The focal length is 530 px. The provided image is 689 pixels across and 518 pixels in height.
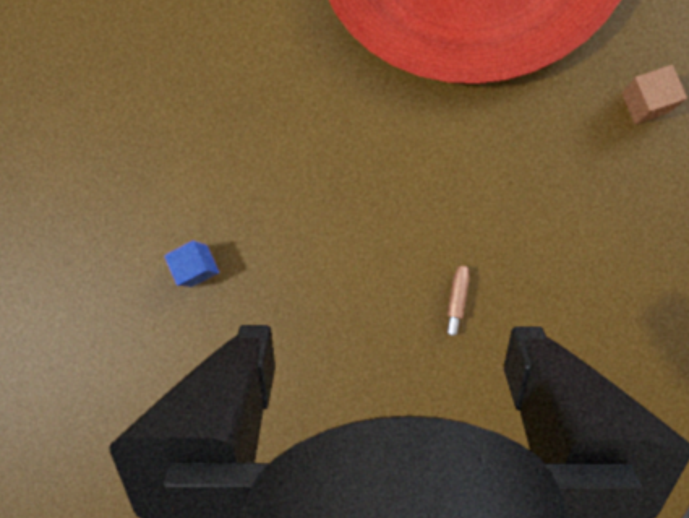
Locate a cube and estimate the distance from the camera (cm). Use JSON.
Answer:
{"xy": [192, 263], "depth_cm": 33.4}

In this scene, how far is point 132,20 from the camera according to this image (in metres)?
0.384

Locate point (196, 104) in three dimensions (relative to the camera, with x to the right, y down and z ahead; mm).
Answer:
(-103, -107, 369)

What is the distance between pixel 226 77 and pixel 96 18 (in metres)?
0.112

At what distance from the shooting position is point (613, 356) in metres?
0.311

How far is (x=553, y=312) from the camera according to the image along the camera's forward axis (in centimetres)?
31.9

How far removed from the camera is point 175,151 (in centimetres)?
36.7

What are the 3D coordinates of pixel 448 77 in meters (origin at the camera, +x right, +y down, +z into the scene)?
(0.066, -0.115, 0.331)

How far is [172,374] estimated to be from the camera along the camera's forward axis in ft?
1.146

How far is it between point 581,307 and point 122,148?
0.322m

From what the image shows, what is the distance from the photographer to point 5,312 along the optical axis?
371mm

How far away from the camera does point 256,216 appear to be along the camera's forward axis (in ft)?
1.159

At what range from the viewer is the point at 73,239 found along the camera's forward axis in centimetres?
37.1

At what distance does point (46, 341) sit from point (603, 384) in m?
0.355

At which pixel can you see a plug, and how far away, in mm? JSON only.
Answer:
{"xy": [457, 299], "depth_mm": 319}

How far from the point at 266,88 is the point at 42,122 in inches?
6.52
